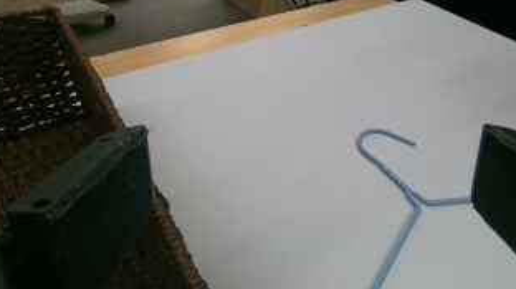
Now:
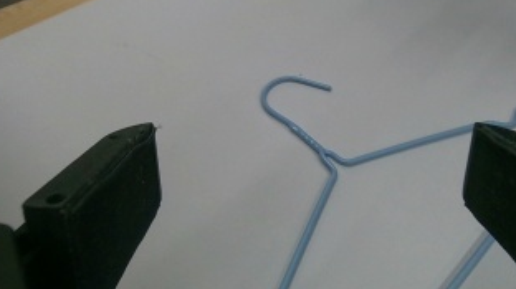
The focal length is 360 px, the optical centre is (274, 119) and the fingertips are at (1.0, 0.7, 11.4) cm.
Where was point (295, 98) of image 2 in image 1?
[385, 146]
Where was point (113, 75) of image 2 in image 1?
[238, 105]
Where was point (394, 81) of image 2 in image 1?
[469, 147]
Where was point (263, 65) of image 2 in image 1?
[357, 117]
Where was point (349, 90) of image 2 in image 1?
[431, 147]
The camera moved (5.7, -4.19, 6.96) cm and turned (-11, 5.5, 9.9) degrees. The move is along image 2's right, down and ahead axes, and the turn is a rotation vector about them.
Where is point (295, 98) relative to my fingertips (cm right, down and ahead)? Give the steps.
Same point in image 1: (385, 146)
Lens distortion: small
Without the rotation = (385, 146) rotated by (11, -5.5, -9.9) degrees = (346, 61)
Parallax in x = 346 - 295 = 51 px
Pixels from centre = 346 - 274 = 72 px
Depth = (focal length * move right - pixels from centre * move ahead) / parallax = (360 * 5.7 - 72 * 6.96) / 51 = (2052 - 501.12) / 51 = 1550.88 / 51 = 30.4 cm
Right of the camera = (x - centre x) * depth / focal length = (295 - 274) * 30.4 / 360 = 1.8 cm
Down from the camera = (y - centre y) * depth / focal length = (98 - 119) * 30.4 / 360 = -1.8 cm
Offset = (right, down, depth) - fingertips = (1.8, -1.8, 30.4) - (1.0, 0.7, 11.4) = (0.8, -2.5, 19.0) cm
Between the fingers? no
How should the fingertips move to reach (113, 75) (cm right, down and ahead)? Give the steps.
Same point in image 1: (238, 105)
Lens distortion: small
Without the rotation = (238, 105) rotated by (11, -5.5, -9.9) degrees = (193, 44)
Parallax in x = 193 - 113 = 80 px
Pixels from centre = 193 - 274 = -81 px
Depth = (focal length * move right - pixels from centre * move ahead) / parallax = (360 * 5.7 - (-81) * 6.96) / 80 = (2052 - (-563.76)) / 80 = 2615.76 / 80 = 32.7 cm
Right of the camera = (x - centre x) * depth / focal length = (113 - 274) * 32.7 / 360 = -14.6 cm
Down from the camera = (y - centre y) * depth / focal length = (75 - 119) * 32.7 / 360 = -4.0 cm
Offset = (right, down, depth) - fingertips = (-14.6, -4.0, 32.7) - (1.0, 0.7, 11.4) = (-15.6, -4.7, 21.3) cm
Between the fingers? no
